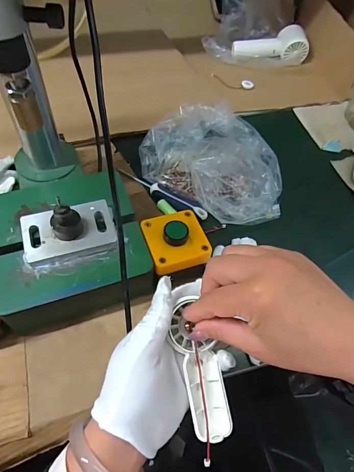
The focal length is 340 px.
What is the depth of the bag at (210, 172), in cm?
49.8
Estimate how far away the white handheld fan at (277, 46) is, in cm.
69.5
